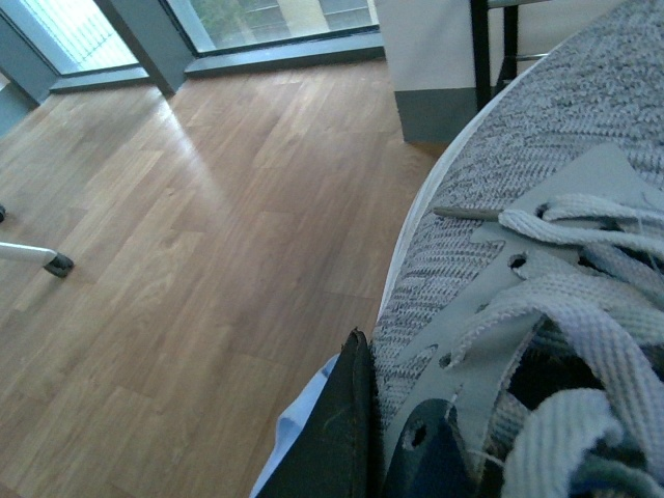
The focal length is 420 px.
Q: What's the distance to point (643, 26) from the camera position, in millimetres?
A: 114
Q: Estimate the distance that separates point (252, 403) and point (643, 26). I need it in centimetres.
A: 64.8
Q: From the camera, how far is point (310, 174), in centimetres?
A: 94.7
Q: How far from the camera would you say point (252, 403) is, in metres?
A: 0.650
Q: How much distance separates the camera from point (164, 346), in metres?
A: 0.784
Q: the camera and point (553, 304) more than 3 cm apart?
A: yep
